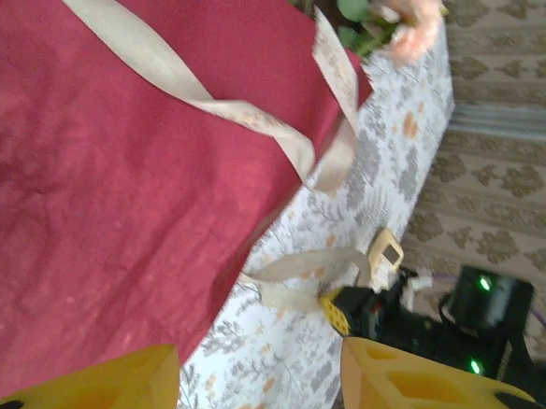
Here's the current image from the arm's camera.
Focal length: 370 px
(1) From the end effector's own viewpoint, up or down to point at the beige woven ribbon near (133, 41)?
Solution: up
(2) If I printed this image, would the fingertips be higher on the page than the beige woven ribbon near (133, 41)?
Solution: no
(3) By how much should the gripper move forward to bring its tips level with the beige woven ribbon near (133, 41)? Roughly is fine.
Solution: 128 mm
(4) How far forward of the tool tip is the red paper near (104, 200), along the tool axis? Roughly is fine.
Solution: 113 mm
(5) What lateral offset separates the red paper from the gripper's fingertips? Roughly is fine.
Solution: left 81 mm
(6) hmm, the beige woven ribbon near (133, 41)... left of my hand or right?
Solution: left
